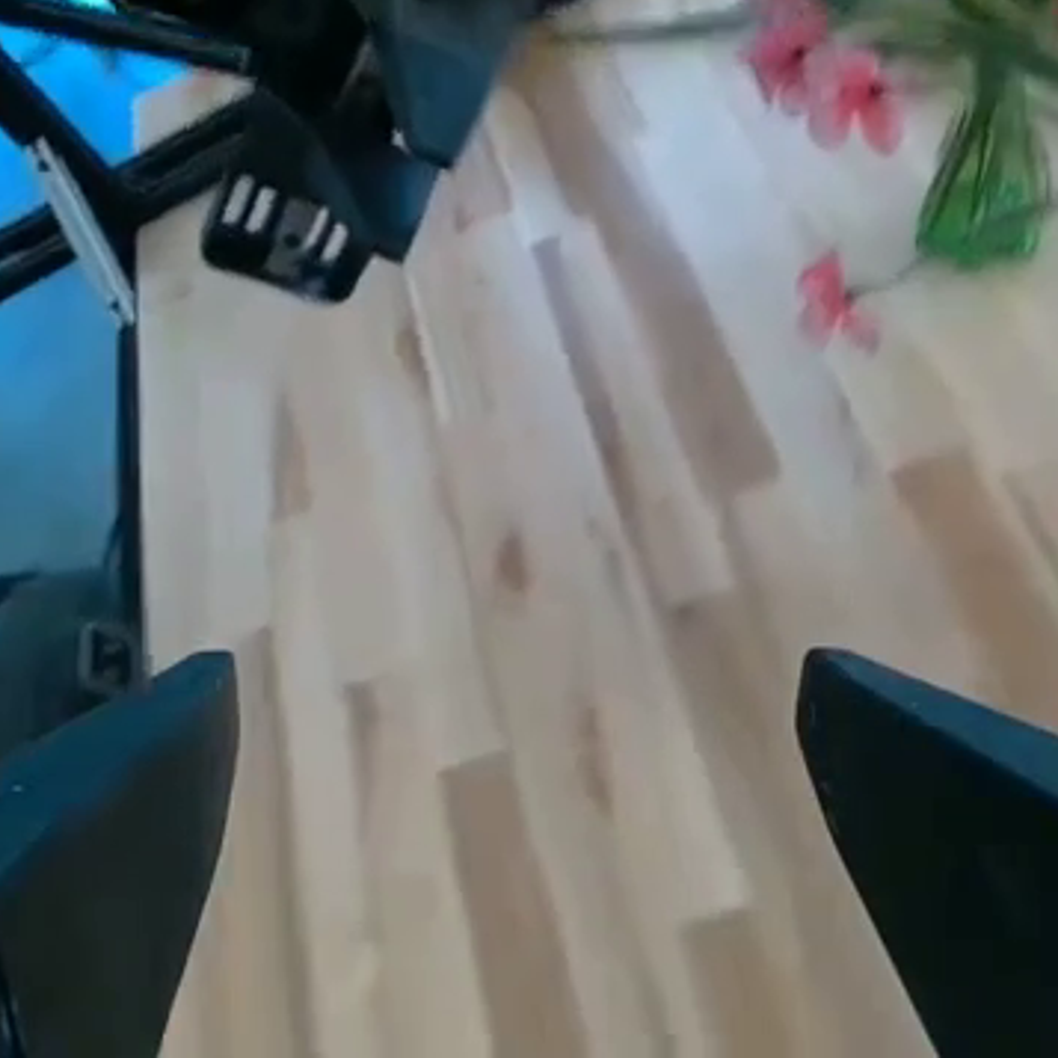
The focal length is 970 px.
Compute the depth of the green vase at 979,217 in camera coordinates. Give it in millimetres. Looks like 478 mm.
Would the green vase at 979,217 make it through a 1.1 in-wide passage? no
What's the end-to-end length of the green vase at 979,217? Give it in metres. 0.091 m end to end.
